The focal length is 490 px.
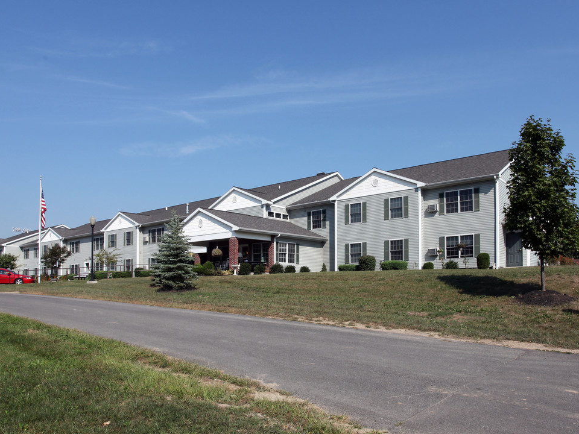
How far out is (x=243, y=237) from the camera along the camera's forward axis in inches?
1259

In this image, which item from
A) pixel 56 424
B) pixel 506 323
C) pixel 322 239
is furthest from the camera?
pixel 322 239

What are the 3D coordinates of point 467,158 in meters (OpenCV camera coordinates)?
(11.21, -3.68, 31.70)

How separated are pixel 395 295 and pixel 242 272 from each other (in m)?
14.0

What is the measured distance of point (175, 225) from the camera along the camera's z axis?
25715mm

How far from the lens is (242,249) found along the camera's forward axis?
35409mm

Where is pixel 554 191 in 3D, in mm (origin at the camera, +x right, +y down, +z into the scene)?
(8765, -827, 16742)

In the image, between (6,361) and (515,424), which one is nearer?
(515,424)

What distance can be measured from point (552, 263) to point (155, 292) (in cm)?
2408

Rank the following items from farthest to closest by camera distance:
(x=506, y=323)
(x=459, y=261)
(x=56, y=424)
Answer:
(x=459, y=261) > (x=506, y=323) > (x=56, y=424)

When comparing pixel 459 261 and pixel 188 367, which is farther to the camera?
pixel 459 261

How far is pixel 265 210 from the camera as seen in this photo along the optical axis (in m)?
36.2

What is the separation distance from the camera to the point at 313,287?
2319cm

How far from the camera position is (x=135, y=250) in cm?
4476

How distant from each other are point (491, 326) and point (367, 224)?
18.9m

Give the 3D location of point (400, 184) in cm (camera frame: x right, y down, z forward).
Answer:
(682, -203, 3078)

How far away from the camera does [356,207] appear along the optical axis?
3299 centimetres

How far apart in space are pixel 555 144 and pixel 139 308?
1570cm

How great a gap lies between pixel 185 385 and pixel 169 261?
1843cm

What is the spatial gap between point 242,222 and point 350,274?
366 inches

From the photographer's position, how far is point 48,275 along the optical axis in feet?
159

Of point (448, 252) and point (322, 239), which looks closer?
point (448, 252)

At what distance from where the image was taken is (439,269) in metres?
27.5
